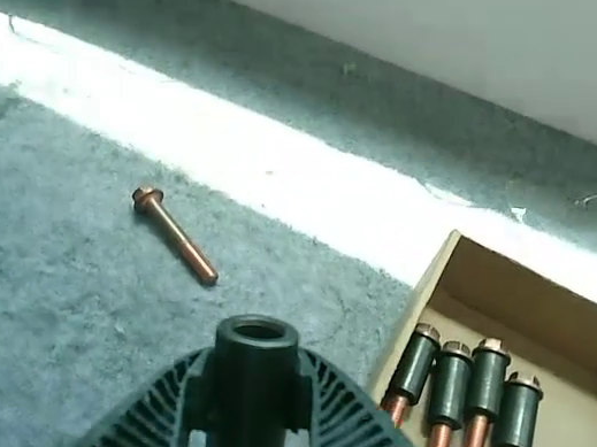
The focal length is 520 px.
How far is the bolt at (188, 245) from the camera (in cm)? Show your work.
Physical span ≈ 7.6 cm
Opposite edges: (136, 188), (217, 276)
Span in the image = √((217 − 136)² + (276 − 188)²) = 120 px
Depth = focal length × physical span ÷ span in the image = 520 × 7.6 ÷ 120 = 32.9 cm
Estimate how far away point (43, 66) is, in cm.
39.2
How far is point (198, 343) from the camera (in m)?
0.287
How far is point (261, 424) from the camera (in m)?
0.119
